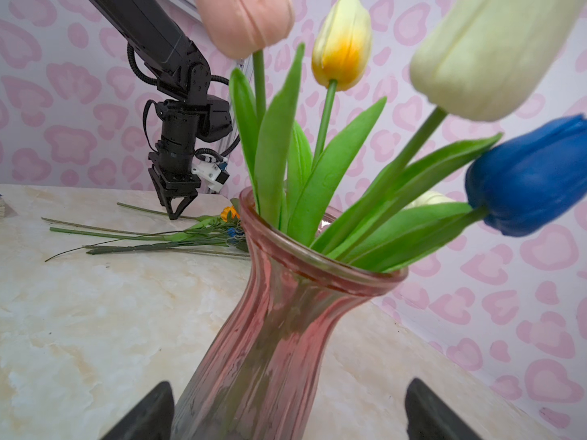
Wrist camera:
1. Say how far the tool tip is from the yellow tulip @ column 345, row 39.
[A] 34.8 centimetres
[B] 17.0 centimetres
[B]
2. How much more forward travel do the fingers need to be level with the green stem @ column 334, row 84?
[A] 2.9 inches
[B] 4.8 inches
[B]
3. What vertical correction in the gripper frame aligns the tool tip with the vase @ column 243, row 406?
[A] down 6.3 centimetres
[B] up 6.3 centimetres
[A]
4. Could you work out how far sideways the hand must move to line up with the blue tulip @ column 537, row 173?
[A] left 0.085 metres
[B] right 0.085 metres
[B]
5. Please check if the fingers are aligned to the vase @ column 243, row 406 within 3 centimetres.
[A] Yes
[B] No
[B]
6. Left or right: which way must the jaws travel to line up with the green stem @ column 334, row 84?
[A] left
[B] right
[B]
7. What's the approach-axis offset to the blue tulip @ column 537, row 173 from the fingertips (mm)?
28 millimetres
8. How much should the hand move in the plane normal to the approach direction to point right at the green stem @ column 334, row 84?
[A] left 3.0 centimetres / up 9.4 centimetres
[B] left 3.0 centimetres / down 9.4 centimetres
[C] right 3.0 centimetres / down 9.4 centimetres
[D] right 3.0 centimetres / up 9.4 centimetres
[D]
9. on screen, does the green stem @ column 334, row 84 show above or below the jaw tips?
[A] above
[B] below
[A]
